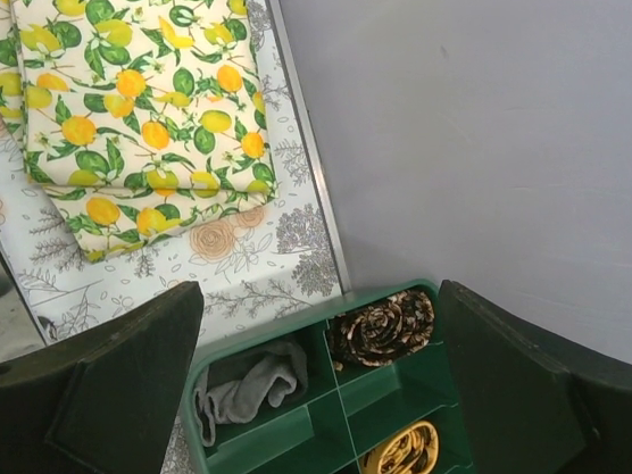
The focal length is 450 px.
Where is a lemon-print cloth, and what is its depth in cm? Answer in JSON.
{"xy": [114, 218], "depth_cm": 32.3}
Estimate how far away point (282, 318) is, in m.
0.391
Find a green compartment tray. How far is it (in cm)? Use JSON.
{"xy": [316, 437], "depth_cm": 40.5}
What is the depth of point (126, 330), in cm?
9.5
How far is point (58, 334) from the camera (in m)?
0.317
